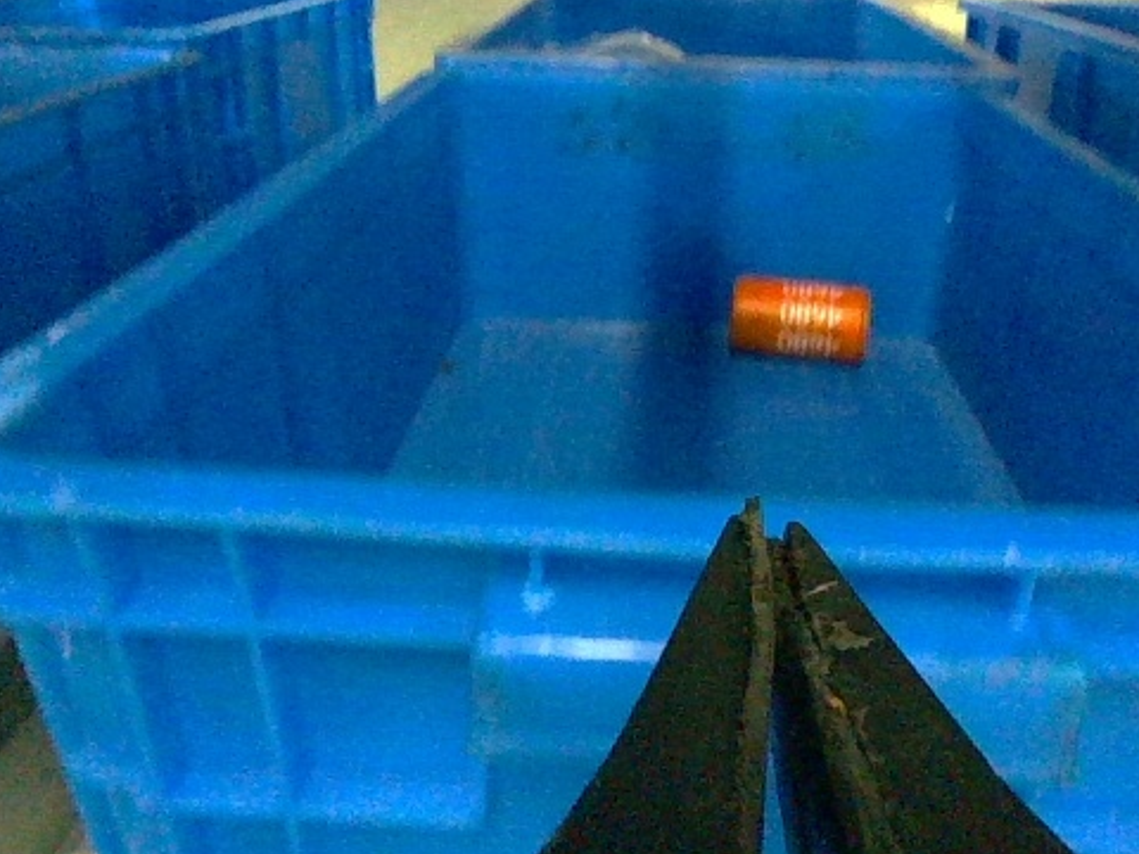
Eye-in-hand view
Question: Please estimate how far the orange cap near <781, 316> lies from the blue block near <406, 447>. Reply in plain English.
Answer: Somewhere around 21.6 centimetres.

Question: Work out how long the orange cap is. Reply in plain English.
Answer: Roughly 7.5 centimetres at its longest.

Question: What's the grasp width for the orange cap? Reply in plain English.
Answer: Best guess: 4.3 centimetres.

Question: distance from camera to the blue block near <406, 447>? Reply in plain English.
Answer: It's 46.7 centimetres away.

Question: Say the depth of the orange cap. Reply in plain English.
Answer: Looks like 53.8 centimetres.

